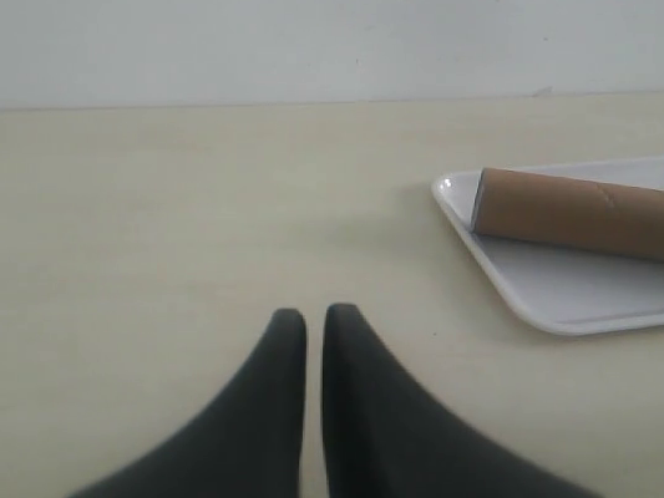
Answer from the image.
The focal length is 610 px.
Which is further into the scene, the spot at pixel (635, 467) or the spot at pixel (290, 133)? the spot at pixel (290, 133)
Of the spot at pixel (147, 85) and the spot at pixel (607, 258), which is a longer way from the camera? the spot at pixel (147, 85)
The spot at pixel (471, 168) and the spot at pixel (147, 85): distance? 0.347 meters
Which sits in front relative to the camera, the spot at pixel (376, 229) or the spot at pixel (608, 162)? the spot at pixel (376, 229)
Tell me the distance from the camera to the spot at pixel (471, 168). 0.556 meters
